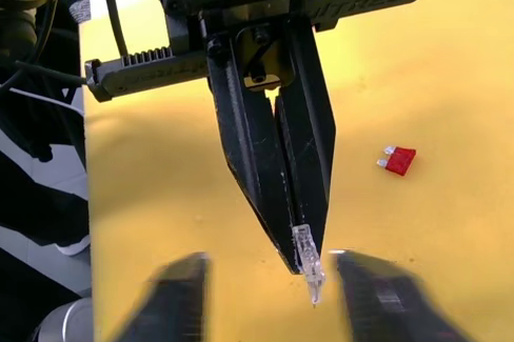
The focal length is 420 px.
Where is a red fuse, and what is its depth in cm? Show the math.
Pixel: (400, 160)
Edges: (383, 151), (410, 164)
Size in pixels = sqrt((410 - 383)^2 + (164 - 151)^2) = 30 px
Real size ≈ 1.8 cm
Distance = focal length * real size / size in pixels = 420 * 1.8 / 30 = 25.2 cm
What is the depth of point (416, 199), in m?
0.237
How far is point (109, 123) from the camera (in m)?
0.340
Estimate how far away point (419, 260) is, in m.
0.222
